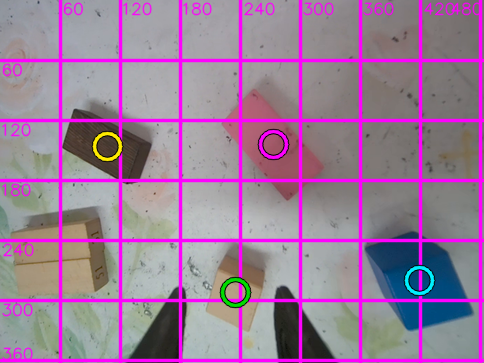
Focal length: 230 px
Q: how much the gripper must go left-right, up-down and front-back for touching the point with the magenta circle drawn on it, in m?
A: right by 0.028, up by 0.036, forward by 0.067
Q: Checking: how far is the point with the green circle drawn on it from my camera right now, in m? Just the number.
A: 0.144
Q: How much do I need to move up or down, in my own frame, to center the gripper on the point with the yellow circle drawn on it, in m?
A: up by 0.026
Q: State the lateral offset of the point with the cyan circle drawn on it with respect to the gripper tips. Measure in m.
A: right by 0.093
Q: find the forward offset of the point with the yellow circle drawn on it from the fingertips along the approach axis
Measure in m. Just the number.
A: 0.092
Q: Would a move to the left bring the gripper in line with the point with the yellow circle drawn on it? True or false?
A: True
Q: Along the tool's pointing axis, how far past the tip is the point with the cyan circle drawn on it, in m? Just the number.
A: 0.015
